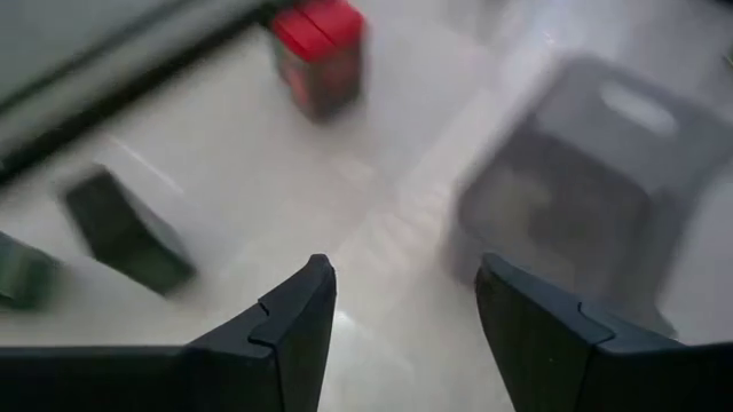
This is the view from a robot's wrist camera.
The spot at pixel x=199, y=115 has a depth from the camera of 34.9 centimeters.
From where the picture was taken, the spot at pixel x=141, y=214 is about 21.8 centimeters away.
Subtracting the depth of the spot at pixel x=448, y=332 from that of the spot at pixel x=525, y=174 gives 6.5 centimeters.
Measured from the camera, the spot at pixel x=435, y=370 is 25.4 centimeters away.
From the viewpoint of this photo, the spot at pixel x=580, y=292 is 28.3 centimeters away.
